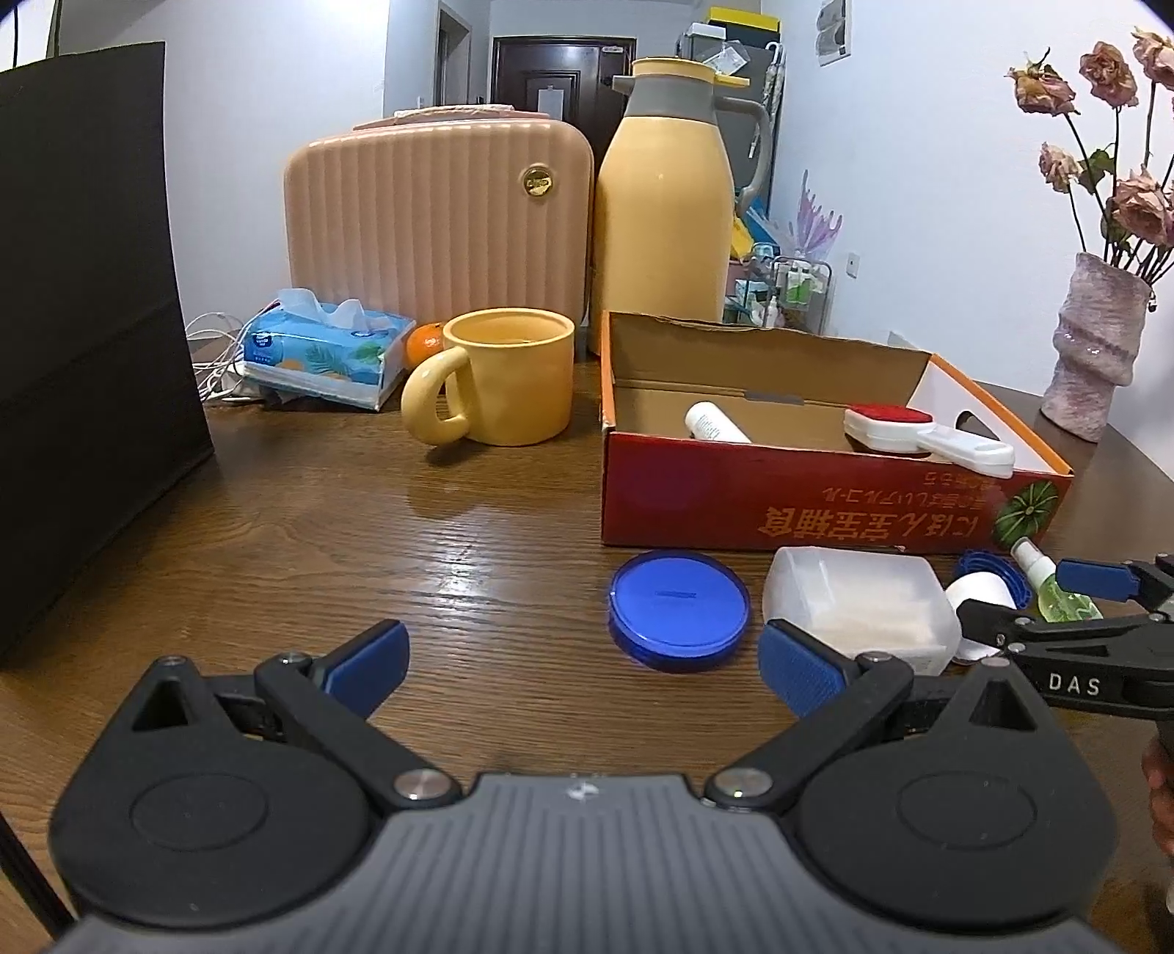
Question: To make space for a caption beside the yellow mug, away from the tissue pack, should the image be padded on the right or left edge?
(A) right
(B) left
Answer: (A)

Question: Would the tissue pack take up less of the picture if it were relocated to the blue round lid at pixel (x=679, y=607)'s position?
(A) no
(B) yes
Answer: (A)

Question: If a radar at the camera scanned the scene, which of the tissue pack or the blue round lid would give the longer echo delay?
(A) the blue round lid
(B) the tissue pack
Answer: (B)

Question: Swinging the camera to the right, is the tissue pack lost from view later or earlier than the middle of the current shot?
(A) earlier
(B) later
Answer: (A)

